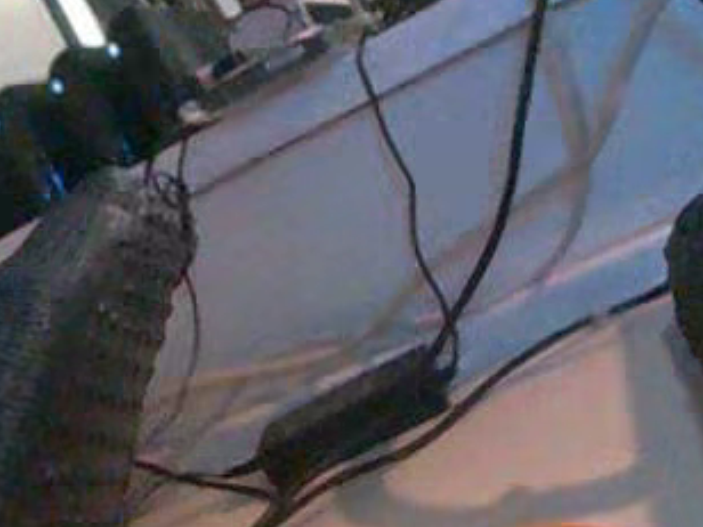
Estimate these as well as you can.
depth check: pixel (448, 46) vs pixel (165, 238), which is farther pixel (448, 46)
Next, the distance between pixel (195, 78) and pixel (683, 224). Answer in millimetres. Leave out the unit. 639
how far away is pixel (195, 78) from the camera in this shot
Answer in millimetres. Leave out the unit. 706
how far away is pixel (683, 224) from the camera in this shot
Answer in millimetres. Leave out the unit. 102
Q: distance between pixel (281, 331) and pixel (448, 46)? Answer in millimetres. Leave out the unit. 240
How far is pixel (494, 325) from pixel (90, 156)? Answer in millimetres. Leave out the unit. 340
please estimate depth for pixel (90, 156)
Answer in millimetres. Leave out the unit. 724
